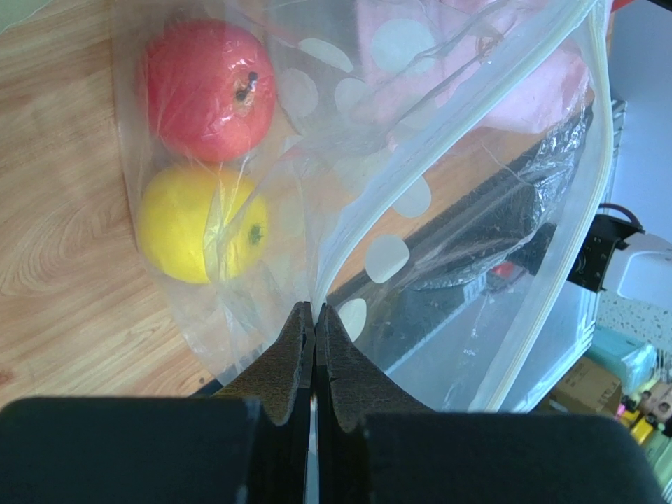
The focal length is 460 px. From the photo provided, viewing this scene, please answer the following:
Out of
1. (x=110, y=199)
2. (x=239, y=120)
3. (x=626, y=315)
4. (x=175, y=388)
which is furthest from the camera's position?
(x=626, y=315)

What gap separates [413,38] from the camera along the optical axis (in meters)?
0.206

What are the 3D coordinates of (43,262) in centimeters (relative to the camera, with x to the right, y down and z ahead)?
(-18.4, 0.6, 27.6)

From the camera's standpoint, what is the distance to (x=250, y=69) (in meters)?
0.187

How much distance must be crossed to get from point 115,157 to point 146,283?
94 mm

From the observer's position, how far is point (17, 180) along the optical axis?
25.1 centimetres

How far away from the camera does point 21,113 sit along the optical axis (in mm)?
241

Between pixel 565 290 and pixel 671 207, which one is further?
pixel 565 290

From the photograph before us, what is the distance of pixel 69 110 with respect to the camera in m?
0.256

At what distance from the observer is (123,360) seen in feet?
1.101

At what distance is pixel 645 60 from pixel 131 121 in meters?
0.701

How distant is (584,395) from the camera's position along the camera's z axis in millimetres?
3151

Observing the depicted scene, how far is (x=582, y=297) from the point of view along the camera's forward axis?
0.901 meters

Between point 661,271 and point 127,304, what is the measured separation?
1.577 ft

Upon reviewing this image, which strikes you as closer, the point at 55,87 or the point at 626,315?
the point at 55,87

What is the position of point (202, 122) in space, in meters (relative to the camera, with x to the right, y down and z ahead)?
(-0.054, -0.053, 0.183)

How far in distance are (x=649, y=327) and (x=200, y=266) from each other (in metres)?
2.958
